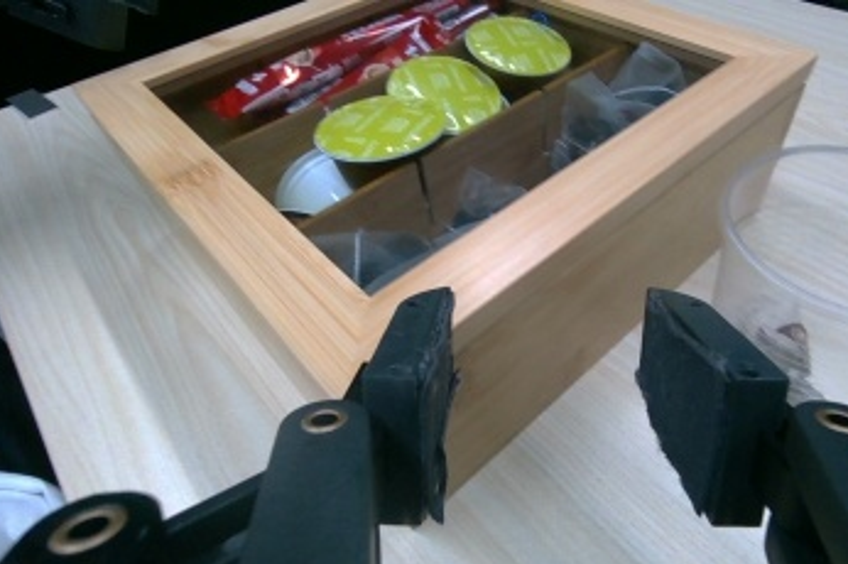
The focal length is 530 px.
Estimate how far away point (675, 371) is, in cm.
8.6
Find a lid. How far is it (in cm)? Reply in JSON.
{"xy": [378, 128], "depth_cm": 20.7}
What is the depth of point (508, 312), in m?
0.151
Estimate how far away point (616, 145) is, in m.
0.183
